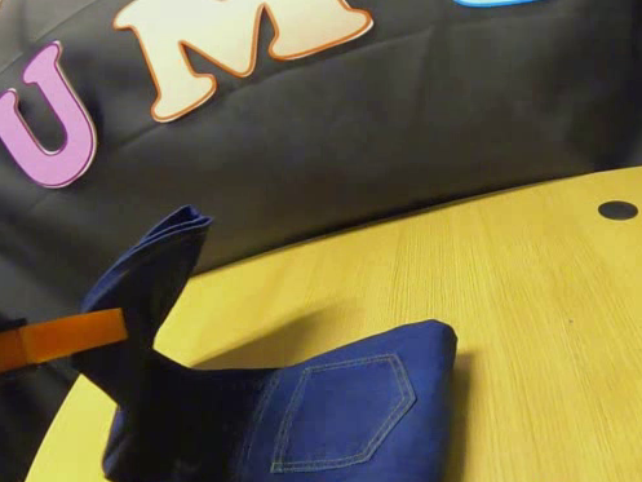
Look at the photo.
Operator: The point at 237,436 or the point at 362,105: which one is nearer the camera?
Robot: the point at 237,436
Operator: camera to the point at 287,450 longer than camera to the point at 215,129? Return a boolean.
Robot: false
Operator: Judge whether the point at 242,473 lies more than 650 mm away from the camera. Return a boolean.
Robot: false
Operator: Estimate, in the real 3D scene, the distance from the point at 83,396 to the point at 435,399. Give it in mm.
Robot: 771 mm
